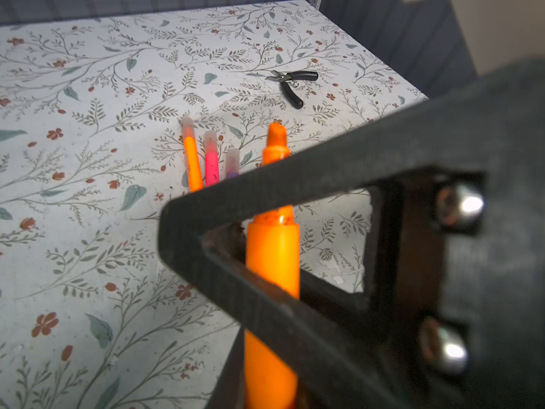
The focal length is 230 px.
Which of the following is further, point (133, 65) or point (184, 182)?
point (133, 65)

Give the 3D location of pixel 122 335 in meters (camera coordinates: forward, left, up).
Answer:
(0.185, 0.123, -0.100)

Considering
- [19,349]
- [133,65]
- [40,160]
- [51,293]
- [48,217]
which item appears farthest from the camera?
[133,65]

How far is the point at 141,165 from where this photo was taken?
0.265 meters

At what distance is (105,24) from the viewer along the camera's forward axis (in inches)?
15.21

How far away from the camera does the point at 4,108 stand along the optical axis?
10.50 inches

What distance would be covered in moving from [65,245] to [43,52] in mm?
301

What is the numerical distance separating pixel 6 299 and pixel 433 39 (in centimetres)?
73.7

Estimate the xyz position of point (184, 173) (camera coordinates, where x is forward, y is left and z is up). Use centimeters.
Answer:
(27.1, 10.4, 3.5)

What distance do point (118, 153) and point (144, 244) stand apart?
4.60 inches

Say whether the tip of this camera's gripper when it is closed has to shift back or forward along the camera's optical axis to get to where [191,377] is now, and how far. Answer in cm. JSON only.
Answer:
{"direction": "forward", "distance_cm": 8.6}

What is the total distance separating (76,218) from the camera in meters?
0.222

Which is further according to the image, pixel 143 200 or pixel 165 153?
pixel 165 153

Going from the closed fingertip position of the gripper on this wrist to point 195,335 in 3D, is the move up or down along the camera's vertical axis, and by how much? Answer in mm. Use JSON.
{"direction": "down", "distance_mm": 53}

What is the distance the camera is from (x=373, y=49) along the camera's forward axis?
1.910 feet

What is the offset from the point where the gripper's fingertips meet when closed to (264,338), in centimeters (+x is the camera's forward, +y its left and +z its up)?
(-4.3, 0.0, 2.3)

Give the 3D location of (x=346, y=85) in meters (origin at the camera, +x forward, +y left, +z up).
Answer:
(0.437, -0.141, 0.211)

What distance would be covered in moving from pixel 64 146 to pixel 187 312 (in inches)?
9.03

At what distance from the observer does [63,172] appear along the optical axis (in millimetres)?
243

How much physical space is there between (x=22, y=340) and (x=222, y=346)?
0.151m

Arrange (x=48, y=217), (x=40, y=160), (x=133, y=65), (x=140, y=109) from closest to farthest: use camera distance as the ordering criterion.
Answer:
(x=48, y=217) < (x=40, y=160) < (x=140, y=109) < (x=133, y=65)

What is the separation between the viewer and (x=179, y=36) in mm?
411

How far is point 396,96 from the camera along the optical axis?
1.474ft

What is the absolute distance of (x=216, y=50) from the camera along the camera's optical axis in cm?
41.0

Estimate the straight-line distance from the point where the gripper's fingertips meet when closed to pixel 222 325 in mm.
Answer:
126

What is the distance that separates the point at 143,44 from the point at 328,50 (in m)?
0.357

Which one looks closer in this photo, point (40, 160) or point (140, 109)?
point (40, 160)
